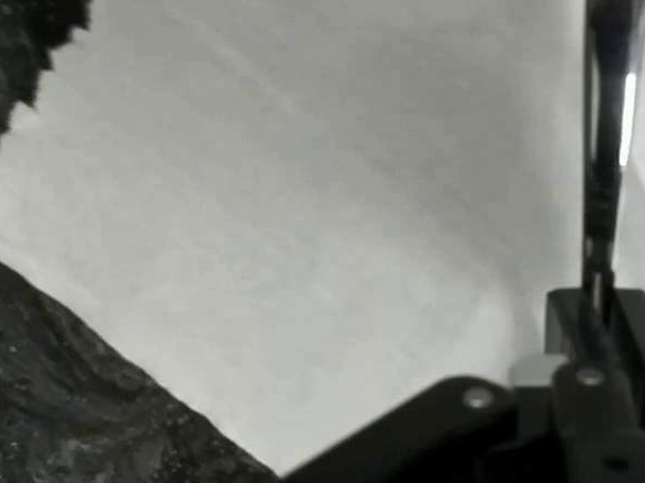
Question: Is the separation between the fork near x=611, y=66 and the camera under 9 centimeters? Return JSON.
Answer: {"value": false}

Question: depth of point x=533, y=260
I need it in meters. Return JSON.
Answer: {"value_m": 0.186}

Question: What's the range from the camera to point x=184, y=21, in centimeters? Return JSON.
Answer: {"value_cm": 19.2}

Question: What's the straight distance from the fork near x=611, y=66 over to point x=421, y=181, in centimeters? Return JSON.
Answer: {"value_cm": 5.6}

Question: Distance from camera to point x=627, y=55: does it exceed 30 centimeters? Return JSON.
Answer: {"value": false}

